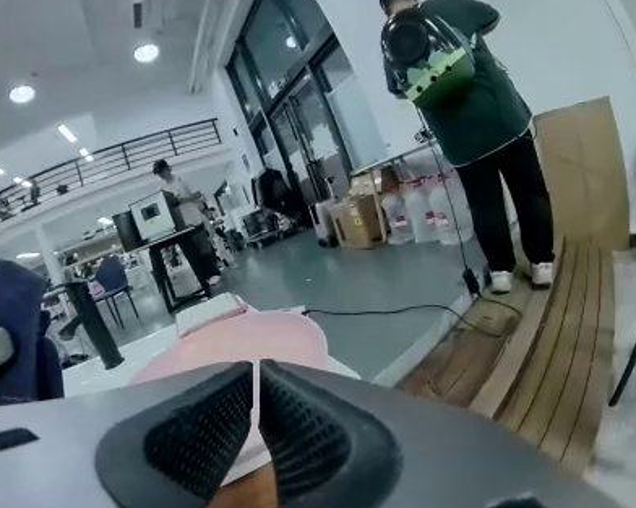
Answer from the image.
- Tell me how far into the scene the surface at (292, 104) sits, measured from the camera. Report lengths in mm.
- about 3963 millimeters
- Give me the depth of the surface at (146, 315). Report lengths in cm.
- about 238.7 centimeters
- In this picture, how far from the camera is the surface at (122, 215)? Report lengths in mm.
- about 2265 millimeters
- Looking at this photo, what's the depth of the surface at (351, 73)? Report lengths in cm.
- about 297.0 centimeters
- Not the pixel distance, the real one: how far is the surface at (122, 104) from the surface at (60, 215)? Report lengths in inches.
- about 125.0 inches
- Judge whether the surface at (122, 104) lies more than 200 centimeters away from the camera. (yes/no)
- yes
